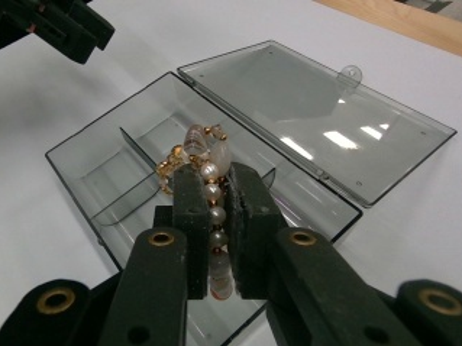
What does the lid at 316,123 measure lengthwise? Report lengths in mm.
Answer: 201 millimetres.
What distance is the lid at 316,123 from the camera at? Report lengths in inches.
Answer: 10.3 inches.
